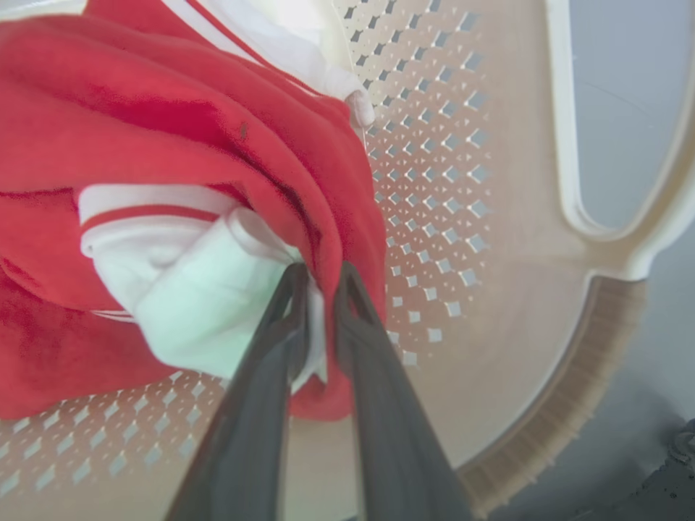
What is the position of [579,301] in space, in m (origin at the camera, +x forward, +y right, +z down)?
(0.109, 0.069, 0.012)

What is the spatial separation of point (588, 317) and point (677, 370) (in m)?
0.35

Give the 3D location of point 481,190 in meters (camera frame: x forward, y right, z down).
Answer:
(0.143, 0.052, -0.028)

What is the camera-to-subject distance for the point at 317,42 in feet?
0.65

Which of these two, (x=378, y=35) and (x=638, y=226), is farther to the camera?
(x=378, y=35)

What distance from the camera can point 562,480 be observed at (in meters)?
0.34

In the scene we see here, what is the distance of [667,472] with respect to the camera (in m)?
0.35

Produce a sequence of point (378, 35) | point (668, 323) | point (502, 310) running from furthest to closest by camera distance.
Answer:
point (668, 323)
point (378, 35)
point (502, 310)

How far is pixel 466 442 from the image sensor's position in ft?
0.37

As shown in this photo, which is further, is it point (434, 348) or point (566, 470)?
point (566, 470)

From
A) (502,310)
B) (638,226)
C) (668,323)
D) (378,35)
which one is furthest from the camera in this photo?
(668,323)

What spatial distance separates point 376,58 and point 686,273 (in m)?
0.33

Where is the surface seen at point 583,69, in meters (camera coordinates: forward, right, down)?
(0.252, 0.167, -0.136)

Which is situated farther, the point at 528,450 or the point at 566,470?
the point at 566,470

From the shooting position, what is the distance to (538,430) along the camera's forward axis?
105mm

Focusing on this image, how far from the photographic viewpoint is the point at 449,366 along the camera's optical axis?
0.14 metres

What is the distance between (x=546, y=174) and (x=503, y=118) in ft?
0.09

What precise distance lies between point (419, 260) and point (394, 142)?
6.6 centimetres

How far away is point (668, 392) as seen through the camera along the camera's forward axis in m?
0.35

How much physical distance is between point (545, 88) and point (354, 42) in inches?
4.94

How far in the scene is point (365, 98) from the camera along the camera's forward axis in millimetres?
201

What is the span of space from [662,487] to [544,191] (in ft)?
1.31

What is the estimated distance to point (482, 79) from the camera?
0.13 meters
